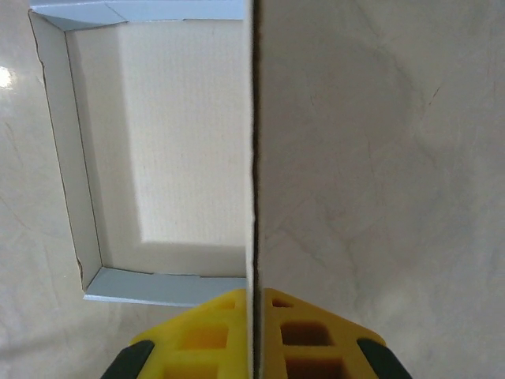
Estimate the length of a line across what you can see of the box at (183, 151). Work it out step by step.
True size ≈ 14.5 cm
Edges: (58, 154), (252, 150)
Size in pixels = √((252 − 58)² + (154 − 150)²) = 194 px
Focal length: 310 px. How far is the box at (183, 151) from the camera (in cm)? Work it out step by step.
Depth = focal length × true size ÷ size in pixels = 310 × 14.5 ÷ 194 = 23.2 cm
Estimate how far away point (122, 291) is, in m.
0.249
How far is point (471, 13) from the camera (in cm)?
26.4
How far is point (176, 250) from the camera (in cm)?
26.8
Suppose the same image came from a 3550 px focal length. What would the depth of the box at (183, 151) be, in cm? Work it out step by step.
Depth = focal length × true size ÷ size in pixels = 3550 × 14.5 ÷ 194 = 265.3 cm
